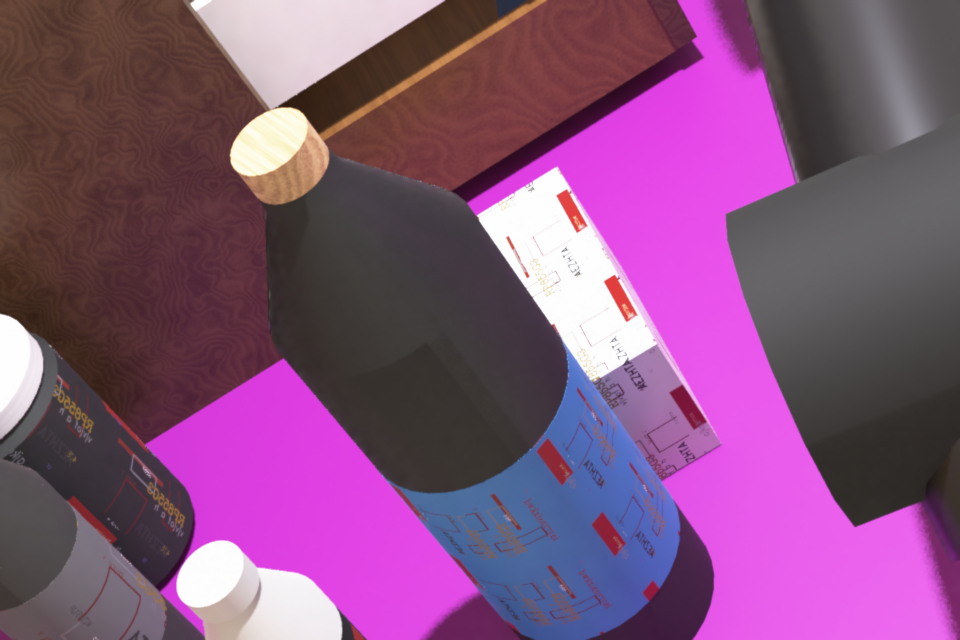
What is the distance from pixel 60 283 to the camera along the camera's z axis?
1144mm

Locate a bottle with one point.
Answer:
[466, 396]

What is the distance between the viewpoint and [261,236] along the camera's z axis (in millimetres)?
1165

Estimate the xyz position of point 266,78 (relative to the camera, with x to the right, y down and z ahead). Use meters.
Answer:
(-0.102, -0.115, 1.138)

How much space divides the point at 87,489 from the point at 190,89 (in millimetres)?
190

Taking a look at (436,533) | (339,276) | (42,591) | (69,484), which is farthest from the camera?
(69,484)

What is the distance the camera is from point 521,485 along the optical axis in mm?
905

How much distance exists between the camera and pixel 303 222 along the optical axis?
828 mm

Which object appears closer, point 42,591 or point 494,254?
point 494,254

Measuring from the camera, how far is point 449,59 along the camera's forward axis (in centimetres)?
116.7

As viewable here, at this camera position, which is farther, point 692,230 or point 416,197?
point 692,230

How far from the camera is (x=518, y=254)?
42.35 inches

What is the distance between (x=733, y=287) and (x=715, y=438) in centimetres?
9.0

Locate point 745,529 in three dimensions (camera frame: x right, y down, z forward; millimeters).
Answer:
(114, 90, 1028)

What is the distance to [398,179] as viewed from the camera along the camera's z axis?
0.857 meters

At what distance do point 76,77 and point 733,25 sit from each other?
13.65 inches

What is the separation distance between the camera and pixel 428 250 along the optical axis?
0.844m

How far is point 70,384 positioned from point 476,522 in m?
0.264
